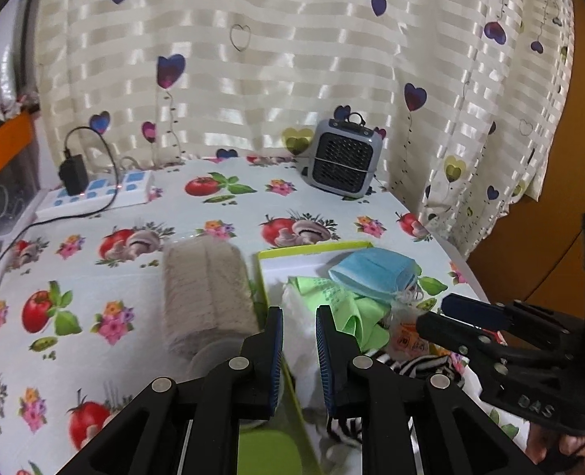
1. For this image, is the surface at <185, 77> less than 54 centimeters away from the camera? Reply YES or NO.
YES
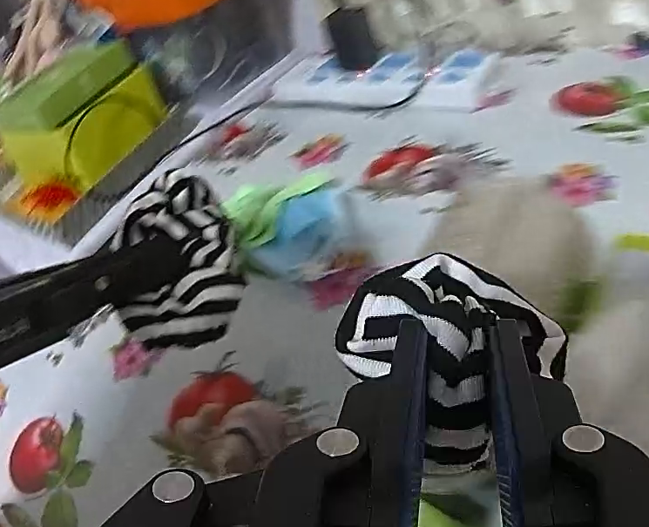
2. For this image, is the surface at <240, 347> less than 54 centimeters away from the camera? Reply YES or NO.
YES
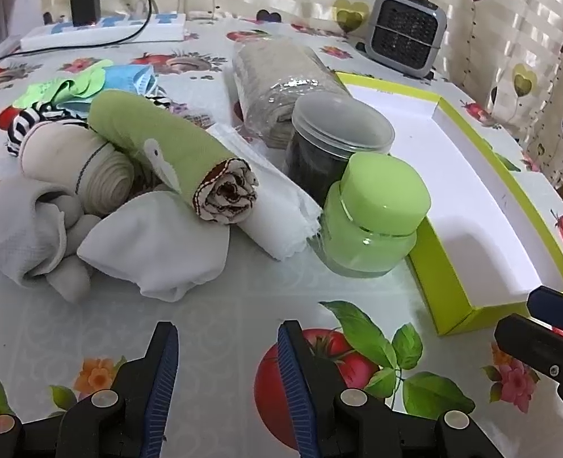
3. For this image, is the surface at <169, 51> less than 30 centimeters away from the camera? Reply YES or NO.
NO
